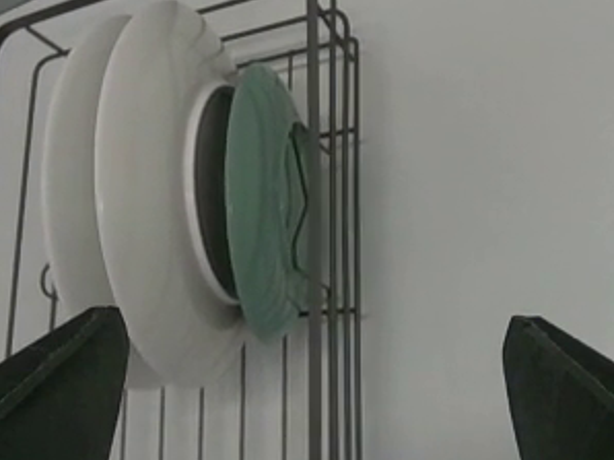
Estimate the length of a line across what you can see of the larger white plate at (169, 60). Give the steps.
True span ≈ 18.3 cm
Edges: (160, 2), (173, 382)
Span in the image = √((173 − 160)² + (382 − 2)²) = 380 px
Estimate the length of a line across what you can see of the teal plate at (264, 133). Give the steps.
True span ≈ 13.9 cm
Edges: (265, 339), (269, 71)
Span in the image = √((269 − 265)² + (339 − 71)²) = 268 px
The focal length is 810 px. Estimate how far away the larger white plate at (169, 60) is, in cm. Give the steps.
Distance = focal length × true span / span in the image = 810 × 18.3 / 380 = 39.0 cm
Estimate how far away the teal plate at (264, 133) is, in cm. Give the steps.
Distance = focal length × true span / span in the image = 810 × 13.9 / 268 = 42.0 cm
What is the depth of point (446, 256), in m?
0.47
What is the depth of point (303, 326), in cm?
49.7
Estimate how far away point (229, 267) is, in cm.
39.5
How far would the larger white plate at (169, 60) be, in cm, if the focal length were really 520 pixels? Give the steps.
Distance = focal length × true span / span in the image = 520 × 18.3 / 380 = 25.0 cm
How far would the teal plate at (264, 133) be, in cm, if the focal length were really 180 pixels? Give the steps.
Distance = focal length × true span / span in the image = 180 × 13.9 / 268 = 9.3 cm
